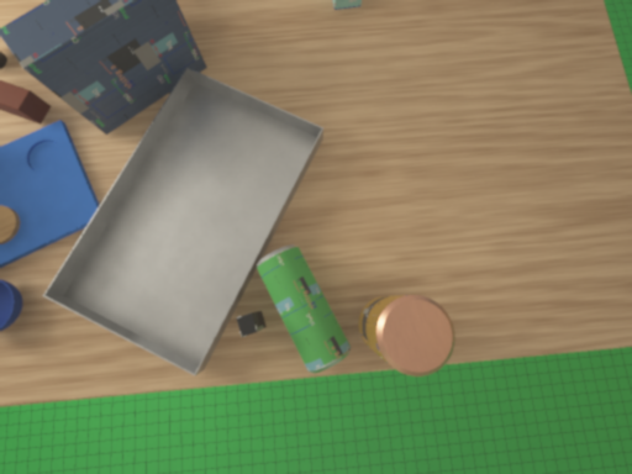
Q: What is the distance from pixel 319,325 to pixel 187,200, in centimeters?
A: 23cm
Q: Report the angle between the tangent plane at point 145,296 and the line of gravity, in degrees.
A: 90°
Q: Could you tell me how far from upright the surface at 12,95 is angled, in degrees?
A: 90°
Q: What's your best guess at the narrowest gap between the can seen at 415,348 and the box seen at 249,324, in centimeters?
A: 11cm
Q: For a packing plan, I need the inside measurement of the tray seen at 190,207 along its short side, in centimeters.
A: 19cm
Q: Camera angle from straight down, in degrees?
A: 11°
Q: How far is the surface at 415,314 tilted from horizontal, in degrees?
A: 0°
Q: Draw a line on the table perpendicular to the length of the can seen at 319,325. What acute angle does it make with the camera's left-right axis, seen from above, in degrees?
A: 30°
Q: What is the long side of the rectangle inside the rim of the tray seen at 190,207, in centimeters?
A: 32cm
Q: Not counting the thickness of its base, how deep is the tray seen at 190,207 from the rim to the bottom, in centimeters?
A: 3cm
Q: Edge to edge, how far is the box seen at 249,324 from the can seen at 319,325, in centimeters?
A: 2cm
